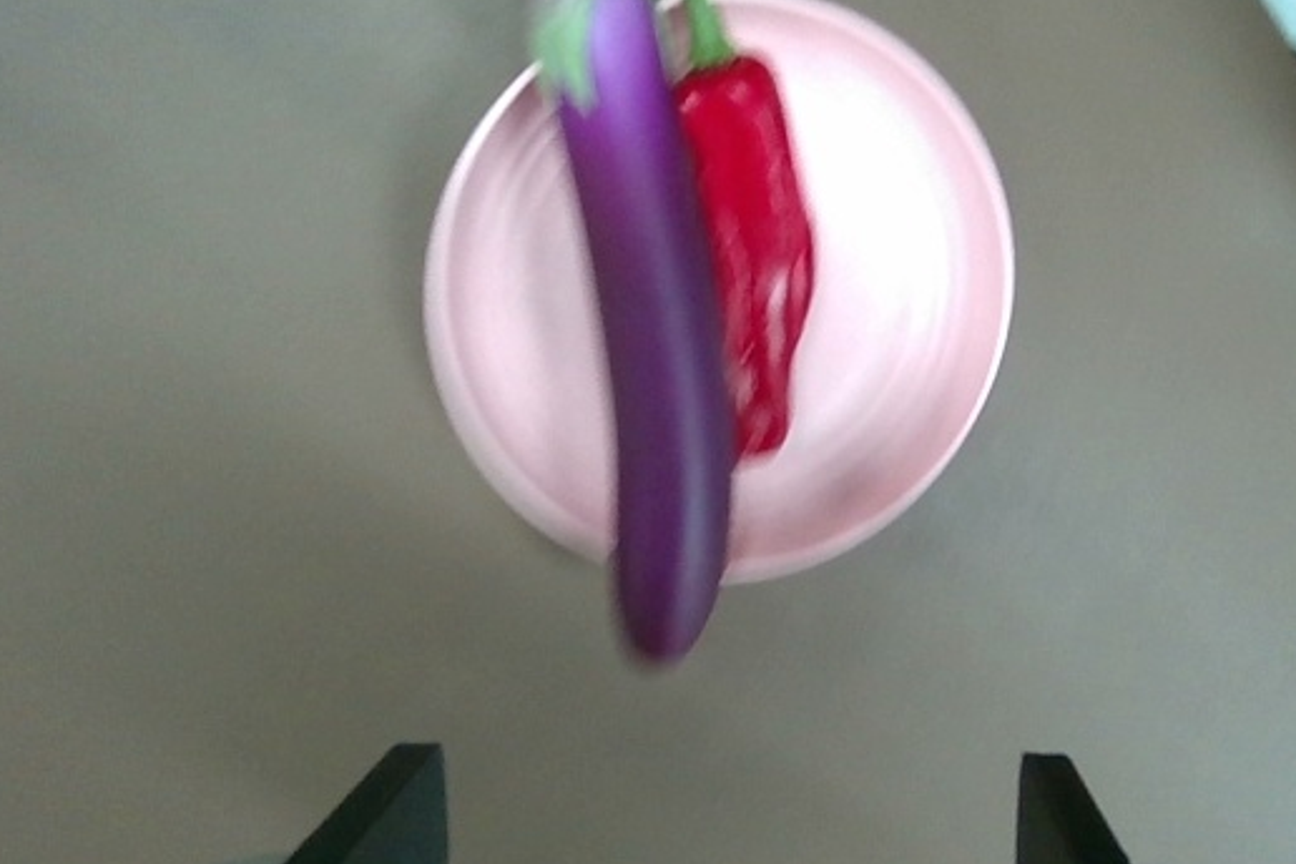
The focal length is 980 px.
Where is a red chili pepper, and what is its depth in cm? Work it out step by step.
Pixel: (749, 244)
Opposite edges: (697, 181), (793, 160)
Apparent span = sqrt((793 - 697)^2 + (181 - 160)^2) = 98 px
Actual span ≈ 3.2 cm
Depth = focal length * actual span / apparent span = 980 * 3.2 / 98 = 32.0 cm
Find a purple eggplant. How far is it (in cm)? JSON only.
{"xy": [649, 330], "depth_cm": 29.7}
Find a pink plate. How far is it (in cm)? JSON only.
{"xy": [912, 330], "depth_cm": 36.7}
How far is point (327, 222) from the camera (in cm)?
32.0
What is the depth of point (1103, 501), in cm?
42.4
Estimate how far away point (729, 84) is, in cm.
29.4
